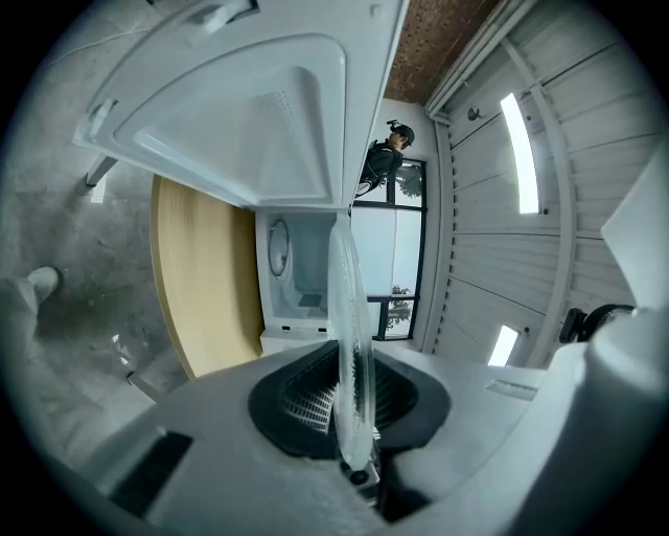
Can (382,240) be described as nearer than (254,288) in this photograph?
No

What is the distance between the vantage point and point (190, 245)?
20.0 cm

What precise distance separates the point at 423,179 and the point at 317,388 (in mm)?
3119

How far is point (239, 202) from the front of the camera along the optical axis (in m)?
0.28

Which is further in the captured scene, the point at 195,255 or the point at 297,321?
the point at 297,321

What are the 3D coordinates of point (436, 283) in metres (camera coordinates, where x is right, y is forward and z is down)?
(1.562, 2.222, 0.263)

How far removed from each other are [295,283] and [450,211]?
2.56 meters

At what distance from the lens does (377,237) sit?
2.45m

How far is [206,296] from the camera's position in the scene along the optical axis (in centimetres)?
23.7

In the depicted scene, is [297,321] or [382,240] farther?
[382,240]

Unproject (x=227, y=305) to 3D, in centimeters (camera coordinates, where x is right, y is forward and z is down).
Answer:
(-23.4, 29.5, 8.3)

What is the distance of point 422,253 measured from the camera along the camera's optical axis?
2505 millimetres

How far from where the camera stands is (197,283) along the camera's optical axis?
0.22m

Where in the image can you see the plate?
[350,344]

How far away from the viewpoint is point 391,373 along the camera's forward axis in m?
0.07

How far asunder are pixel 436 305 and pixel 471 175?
2003mm

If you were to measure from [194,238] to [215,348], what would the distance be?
0.696ft

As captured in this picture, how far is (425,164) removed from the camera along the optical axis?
2.27 m
